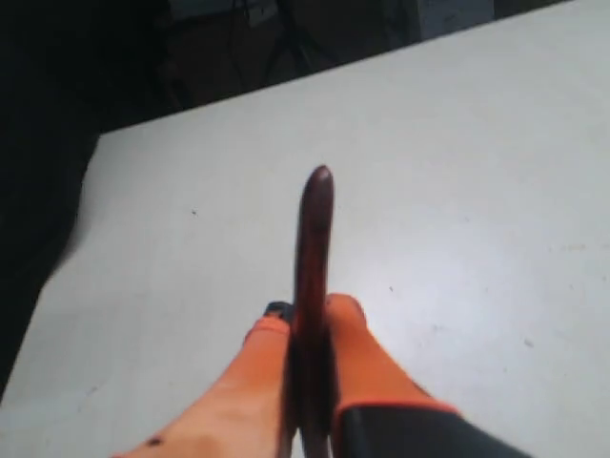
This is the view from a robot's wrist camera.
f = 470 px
- How far from the camera would you say the spot at pixel 279,318 is? A rough figure will do.
- 10cm
- How far does the camera sit from the spot at pixel 533,179? A rough figure will do.
- 37cm
- Distance of the spot at pixel 73,341 from the lens? A rough figure will do.
- 35cm
